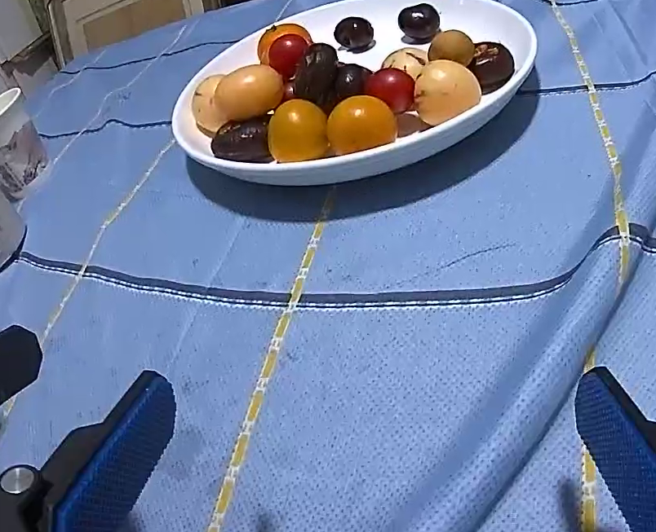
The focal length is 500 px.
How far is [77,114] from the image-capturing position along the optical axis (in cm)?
50.4

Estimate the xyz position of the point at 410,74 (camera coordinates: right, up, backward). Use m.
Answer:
(0.048, 0.115, -0.283)

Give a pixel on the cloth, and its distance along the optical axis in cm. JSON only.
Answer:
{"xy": [538, 347], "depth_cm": 17.0}

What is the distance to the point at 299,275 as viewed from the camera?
247 mm

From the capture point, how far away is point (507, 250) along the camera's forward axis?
0.720ft

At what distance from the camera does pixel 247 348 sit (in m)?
0.225

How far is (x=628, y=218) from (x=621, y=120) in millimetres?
112

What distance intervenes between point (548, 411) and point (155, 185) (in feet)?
0.963

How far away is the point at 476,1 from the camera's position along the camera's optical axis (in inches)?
13.50

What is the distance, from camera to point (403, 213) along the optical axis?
0.255m

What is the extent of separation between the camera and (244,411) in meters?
0.204

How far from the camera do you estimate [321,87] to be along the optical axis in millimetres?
277

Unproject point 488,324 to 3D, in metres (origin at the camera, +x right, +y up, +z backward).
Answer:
(0.065, -0.025, -0.198)

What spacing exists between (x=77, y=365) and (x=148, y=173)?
0.540 feet

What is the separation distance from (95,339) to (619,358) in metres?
0.256

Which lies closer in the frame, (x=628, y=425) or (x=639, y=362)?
(x=628, y=425)

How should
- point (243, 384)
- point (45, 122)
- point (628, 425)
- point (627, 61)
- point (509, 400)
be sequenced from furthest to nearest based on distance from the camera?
1. point (45, 122)
2. point (627, 61)
3. point (243, 384)
4. point (509, 400)
5. point (628, 425)

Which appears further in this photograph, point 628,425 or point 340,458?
point 340,458
